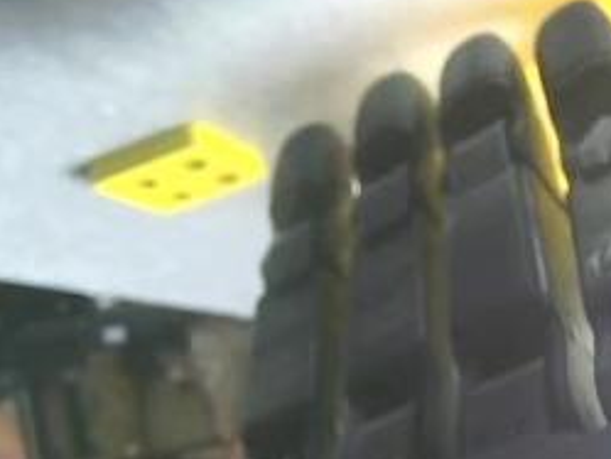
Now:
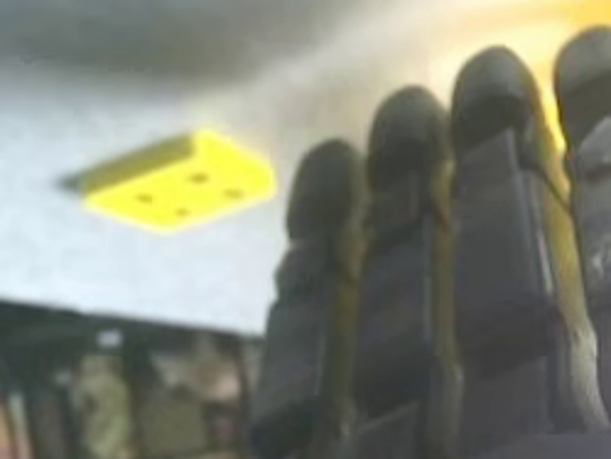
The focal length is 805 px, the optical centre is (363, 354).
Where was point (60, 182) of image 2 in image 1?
[72, 170]
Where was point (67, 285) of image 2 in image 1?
[75, 268]
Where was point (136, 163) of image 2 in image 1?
[139, 151]
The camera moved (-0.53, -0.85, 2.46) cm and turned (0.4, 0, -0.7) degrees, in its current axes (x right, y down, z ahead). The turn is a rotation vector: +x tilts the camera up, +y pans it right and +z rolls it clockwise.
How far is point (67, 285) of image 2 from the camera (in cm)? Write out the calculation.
Match in image 1: (75, 268)
Lens distortion: small
Without the rotation = (75, 268) rotated by (-0.4, 0, 0.7) degrees = (76, 270)
Disparity in y = 270 - 285 = -15 px
Pixels from centre = 270 - 354 = -84 px
Depth = (focal length * move down - pixels from centre * move ahead) / disparity = (805 * (-0.85) - (-84) * 2.46) / (-15) = (-684.25 - (-206.64)) / (-15) = -477.61 / (-15) = 31.8 cm
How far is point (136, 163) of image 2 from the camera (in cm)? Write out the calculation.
Match in image 1: (139, 151)
Lens distortion: small
Without the rotation = (139, 151) rotated by (-0.4, 0, 0.7) degrees = (142, 154)
Disparity in y = 154 - 163 = -9 px, too small to triangulate
Depth ≈ 21.7 cm
